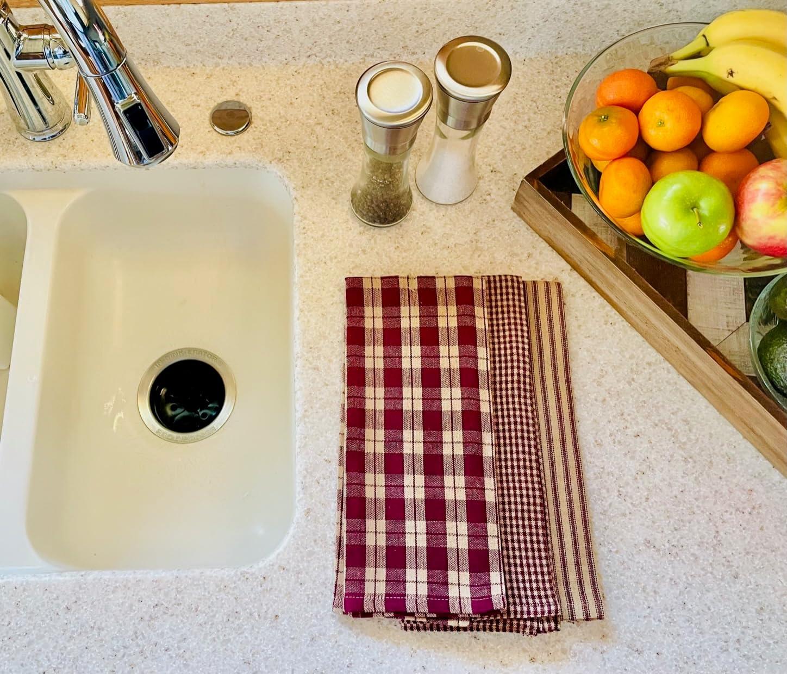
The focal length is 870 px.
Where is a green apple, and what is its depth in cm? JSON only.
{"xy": [688, 213], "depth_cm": 72.7}
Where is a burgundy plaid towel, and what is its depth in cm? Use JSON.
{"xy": [513, 431], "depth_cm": 81.5}
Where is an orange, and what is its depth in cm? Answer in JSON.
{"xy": [735, 120], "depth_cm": 75.4}
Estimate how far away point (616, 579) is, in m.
0.803
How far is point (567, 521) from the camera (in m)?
0.804
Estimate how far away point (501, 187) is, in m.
0.917
